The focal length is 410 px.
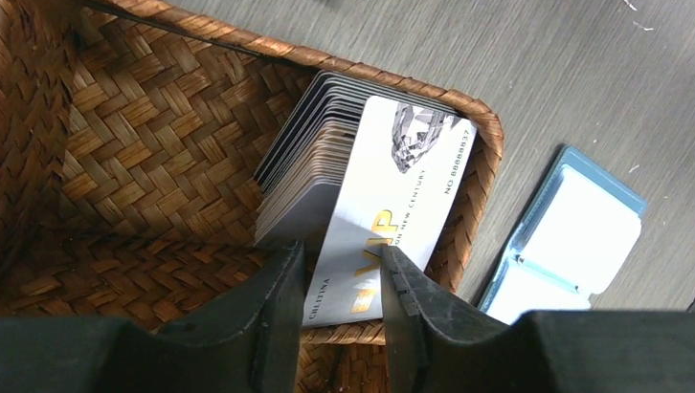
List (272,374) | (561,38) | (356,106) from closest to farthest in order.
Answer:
(272,374) → (356,106) → (561,38)

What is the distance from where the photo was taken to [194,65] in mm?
176

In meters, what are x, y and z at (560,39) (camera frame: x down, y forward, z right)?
(-0.093, 0.244, 0.127)

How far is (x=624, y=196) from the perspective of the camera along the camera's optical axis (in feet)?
0.968

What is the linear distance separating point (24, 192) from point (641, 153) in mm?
361

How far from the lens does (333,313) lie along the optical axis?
0.147 meters

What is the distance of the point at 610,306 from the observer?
340 millimetres

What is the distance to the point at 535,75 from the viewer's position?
244mm

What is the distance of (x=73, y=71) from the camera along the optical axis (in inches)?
6.15

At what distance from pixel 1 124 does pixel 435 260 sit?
0.143 meters

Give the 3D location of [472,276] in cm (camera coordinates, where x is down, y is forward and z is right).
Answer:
(5.3, 27.3, 8.2)

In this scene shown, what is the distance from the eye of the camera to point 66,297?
0.458 ft

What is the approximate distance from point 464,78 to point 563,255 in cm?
14.4

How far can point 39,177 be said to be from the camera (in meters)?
0.141

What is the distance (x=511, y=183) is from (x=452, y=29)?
0.104 meters

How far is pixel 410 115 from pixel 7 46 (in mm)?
108

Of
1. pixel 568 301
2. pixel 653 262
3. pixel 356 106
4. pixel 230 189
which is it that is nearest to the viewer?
pixel 356 106

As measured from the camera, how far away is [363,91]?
128 millimetres

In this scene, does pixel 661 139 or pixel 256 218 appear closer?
pixel 256 218

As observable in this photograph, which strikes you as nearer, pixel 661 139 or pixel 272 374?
pixel 272 374

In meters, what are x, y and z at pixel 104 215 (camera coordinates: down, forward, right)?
(0.008, 0.178, -0.105)

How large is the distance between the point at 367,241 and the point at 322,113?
0.045 meters

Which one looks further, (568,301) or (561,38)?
(568,301)
